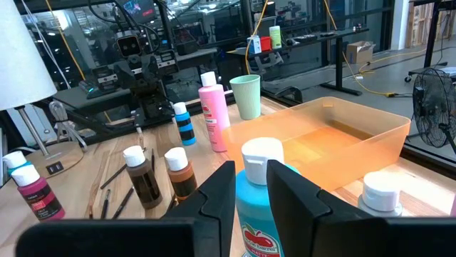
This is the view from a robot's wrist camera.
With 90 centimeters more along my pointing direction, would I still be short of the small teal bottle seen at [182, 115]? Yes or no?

no

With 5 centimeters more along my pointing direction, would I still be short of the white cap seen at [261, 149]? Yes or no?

no

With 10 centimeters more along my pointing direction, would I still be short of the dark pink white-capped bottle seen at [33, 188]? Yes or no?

yes

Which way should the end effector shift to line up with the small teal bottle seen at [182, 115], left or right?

left

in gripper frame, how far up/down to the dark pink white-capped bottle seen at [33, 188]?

15.1 centimeters down

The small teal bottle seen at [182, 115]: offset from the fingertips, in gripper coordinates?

12.4 centimeters left / 10.0 centimeters down / 40.4 centimeters forward

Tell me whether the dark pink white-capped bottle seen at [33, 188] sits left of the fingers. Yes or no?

yes

